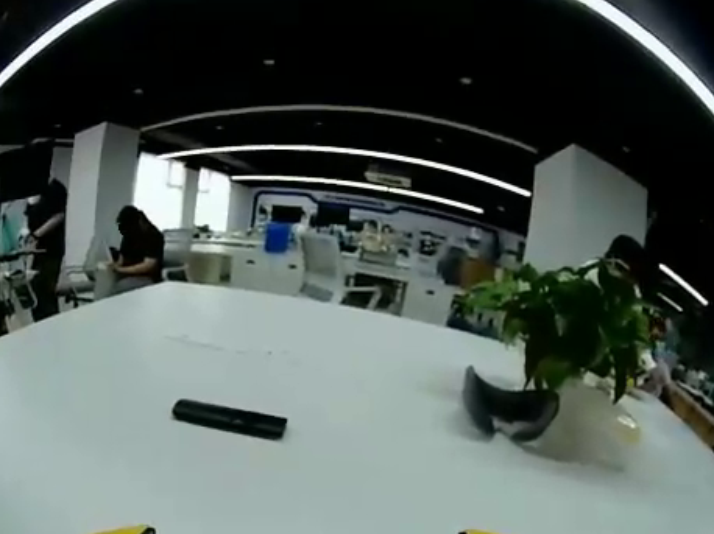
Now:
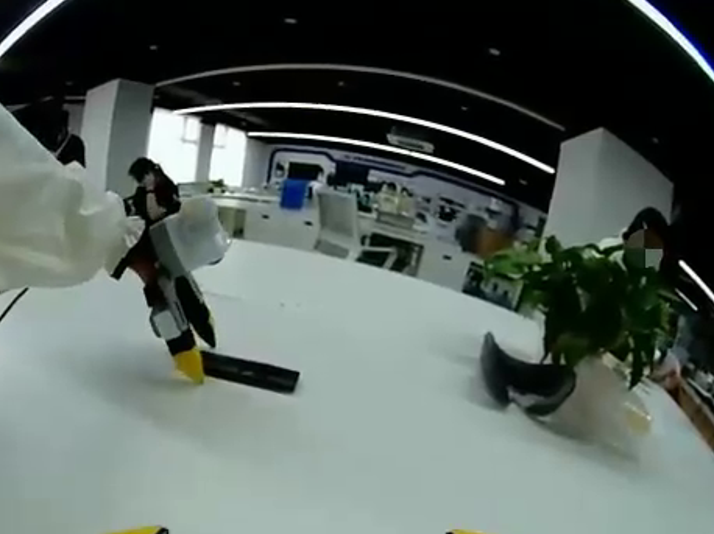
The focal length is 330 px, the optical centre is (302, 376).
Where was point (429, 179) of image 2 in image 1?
[409, 214]
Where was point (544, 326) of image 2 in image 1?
[525, 353]
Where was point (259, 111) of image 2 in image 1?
[242, 154]
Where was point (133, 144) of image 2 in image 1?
[120, 188]
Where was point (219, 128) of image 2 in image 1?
[202, 173]
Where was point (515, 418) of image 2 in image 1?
[501, 446]
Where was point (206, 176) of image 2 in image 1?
[192, 222]
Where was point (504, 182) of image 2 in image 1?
[482, 211]
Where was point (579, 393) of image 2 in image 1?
[563, 414]
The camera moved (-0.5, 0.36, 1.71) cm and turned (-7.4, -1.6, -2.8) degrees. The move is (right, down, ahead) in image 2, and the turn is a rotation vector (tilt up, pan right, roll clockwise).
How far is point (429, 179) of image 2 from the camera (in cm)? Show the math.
In image 1: (409, 214)
Lens distortion: too large to triangulate
Depth by eye: about 410.8 cm
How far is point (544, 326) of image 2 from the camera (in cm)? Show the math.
In image 1: (525, 353)
Lens distortion: too large to triangulate
Depth by eye: about 44.1 cm
